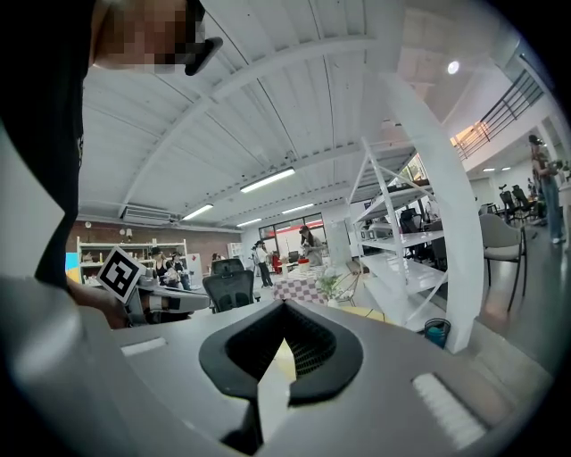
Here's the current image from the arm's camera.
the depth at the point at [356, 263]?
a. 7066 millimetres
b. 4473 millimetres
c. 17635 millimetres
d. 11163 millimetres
b. 4473 millimetres
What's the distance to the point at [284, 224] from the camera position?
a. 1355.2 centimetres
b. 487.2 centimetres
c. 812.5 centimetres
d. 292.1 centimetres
b. 487.2 centimetres
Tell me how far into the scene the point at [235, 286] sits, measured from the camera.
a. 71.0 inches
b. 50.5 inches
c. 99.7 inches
b. 50.5 inches
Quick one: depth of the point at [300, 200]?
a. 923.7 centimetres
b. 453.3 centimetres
b. 453.3 centimetres
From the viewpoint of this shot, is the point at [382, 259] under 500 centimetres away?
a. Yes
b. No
a. Yes
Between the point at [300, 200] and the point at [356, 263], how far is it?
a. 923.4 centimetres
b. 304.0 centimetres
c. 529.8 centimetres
b. 304.0 centimetres
